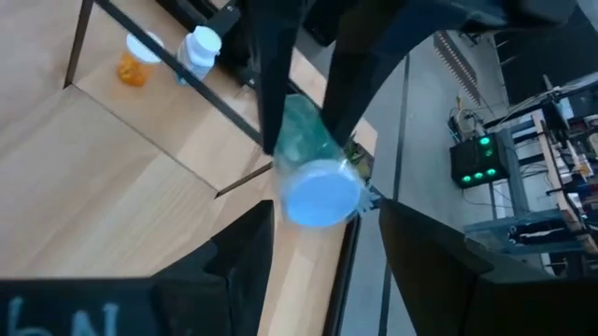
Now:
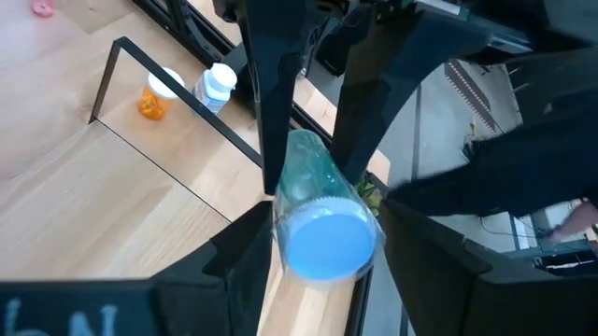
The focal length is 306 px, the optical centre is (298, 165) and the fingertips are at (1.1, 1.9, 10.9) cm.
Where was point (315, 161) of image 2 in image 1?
[309, 127]
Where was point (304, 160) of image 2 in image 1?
[299, 125]
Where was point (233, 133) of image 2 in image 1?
[220, 101]
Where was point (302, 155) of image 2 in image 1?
[297, 120]
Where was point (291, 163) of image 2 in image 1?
[288, 128]
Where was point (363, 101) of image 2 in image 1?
[353, 71]
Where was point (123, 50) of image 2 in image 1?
[98, 7]
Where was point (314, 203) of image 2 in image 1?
[309, 165]
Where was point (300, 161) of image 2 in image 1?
[296, 126]
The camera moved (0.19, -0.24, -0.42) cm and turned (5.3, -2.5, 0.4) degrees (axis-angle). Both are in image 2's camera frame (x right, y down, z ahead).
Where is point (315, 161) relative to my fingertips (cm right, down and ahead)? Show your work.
Same point in image 1: (309, 127)
Lens distortion: small
Corrected for the turn = (309, 127) rotated by (-5.3, 2.5, -0.4) degrees = (322, 155)
Shift in x = 322 − 315 = 7 px, too small to triangulate
Depth by eye ≈ 11.4 cm
Right of the camera = (x − centre x) × depth / focal length = (315 − 298) × 11.4 / 306 = 0.6 cm
Down from the camera = (y − centre y) × depth / focal length = (161 − 165) × 11.4 / 306 = -0.1 cm
Offset = (right, down, depth) − fingertips = (0.6, -0.1, 11.4) − (1.1, 1.9, 10.9) = (-0.5, -2.0, 0.5) cm
Between the fingers? maybe
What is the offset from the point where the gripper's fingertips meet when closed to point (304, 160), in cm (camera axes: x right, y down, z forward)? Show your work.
Same point in image 1: (299, 125)
Lens distortion: small
Corrected for the turn = (299, 125) rotated by (-5.3, 2.5, -0.4) degrees = (312, 153)
Shift in x = 312 − 304 = 8 px, too small to triangulate
Depth by eye ≈ 11.6 cm
Right of the camera = (x − centre x) × depth / focal length = (304 − 298) × 11.6 / 306 = 0.2 cm
Down from the camera = (y − centre y) × depth / focal length = (160 − 165) × 11.6 / 306 = -0.2 cm
Offset = (right, down, depth) − fingertips = (0.2, -0.2, 11.6) − (1.1, 1.9, 10.9) = (-0.9, -2.1, 0.7) cm
Between the fingers? maybe
